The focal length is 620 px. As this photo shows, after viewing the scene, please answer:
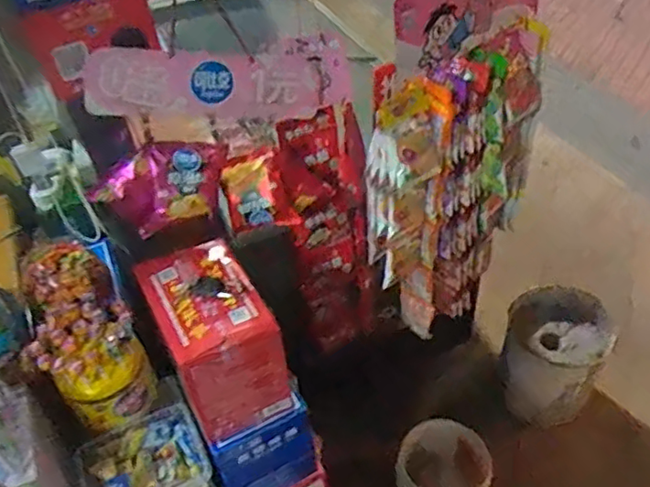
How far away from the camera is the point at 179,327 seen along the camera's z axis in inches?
34.50

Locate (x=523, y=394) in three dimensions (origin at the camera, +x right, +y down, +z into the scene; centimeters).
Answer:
(59.7, 45.3, 185.9)

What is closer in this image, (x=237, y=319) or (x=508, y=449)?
(x=237, y=319)

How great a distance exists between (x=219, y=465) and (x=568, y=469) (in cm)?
125.3

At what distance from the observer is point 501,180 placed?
1173 millimetres

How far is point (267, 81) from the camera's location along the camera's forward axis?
2.962 ft

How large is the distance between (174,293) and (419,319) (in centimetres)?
62.2

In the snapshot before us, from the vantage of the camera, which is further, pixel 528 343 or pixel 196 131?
pixel 528 343

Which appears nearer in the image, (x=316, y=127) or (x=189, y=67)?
(x=189, y=67)

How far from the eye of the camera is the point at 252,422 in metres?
0.999

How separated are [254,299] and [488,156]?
51.0 centimetres

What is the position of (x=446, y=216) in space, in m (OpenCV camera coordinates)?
(0.226, -0.050, 1.149)

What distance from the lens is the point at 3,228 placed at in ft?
3.555

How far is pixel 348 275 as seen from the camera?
128.3 centimetres

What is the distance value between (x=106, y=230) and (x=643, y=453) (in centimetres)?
166.4

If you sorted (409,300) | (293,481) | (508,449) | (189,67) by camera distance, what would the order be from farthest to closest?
(508,449), (409,300), (293,481), (189,67)

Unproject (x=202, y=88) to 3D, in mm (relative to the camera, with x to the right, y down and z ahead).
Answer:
(-167, -212, 843)

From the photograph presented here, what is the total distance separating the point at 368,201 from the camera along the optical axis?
3.534 ft

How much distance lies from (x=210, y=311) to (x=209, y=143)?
9.64 inches

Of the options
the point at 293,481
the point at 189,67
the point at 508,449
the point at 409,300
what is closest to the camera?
the point at 189,67

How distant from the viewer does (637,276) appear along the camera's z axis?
7.712ft

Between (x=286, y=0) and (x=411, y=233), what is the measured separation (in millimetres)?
999

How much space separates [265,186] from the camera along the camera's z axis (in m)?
0.962
